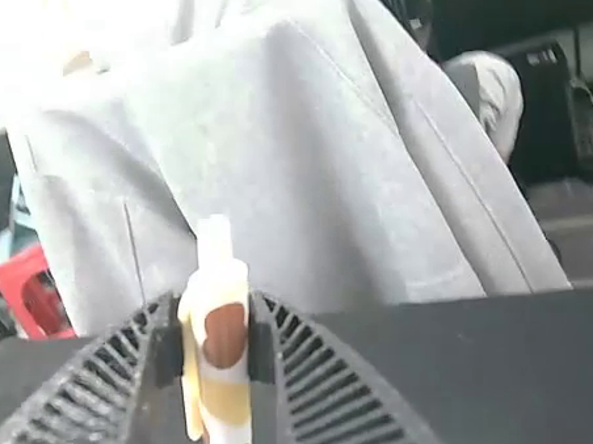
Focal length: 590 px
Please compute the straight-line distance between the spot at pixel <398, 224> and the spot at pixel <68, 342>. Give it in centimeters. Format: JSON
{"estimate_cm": 38.4}

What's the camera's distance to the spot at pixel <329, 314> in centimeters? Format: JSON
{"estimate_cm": 52.6}

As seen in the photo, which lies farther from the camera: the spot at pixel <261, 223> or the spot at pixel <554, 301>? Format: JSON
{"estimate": "spot at pixel <261, 223>"}

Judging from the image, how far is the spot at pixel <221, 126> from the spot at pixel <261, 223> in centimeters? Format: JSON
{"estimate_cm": 12.4}

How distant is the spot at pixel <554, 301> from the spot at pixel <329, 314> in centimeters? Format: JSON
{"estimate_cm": 17.5}

